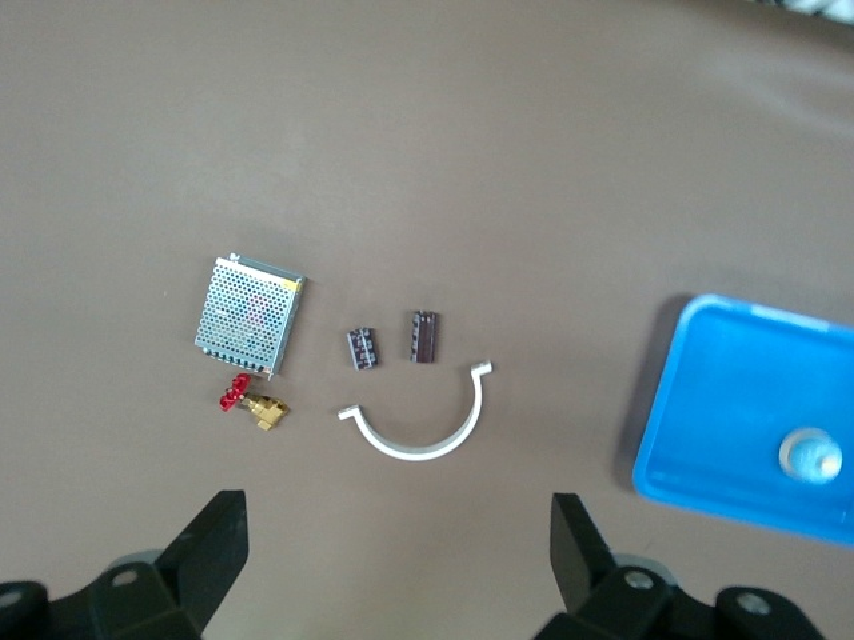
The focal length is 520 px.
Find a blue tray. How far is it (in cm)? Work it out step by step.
Location: (754, 374)
Opposite edges: (740, 519), (787, 313)
Apparent size = √((787 - 740)² + (519 - 313)²) = 211 px
Actual size ≈ 26.4 cm
Distance = focal length × actual size / apparent size = 520 × 26.4 / 211 = 65.1 cm
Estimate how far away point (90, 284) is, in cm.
64.5
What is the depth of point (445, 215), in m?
0.63
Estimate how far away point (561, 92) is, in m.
0.61
